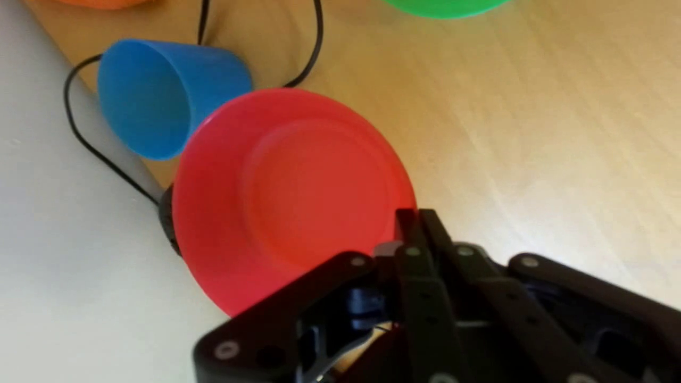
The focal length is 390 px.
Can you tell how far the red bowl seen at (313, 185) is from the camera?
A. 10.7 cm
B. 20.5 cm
B. 20.5 cm
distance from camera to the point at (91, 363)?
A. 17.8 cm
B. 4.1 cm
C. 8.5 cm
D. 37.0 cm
D. 37.0 cm
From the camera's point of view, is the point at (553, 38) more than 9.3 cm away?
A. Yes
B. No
A. Yes
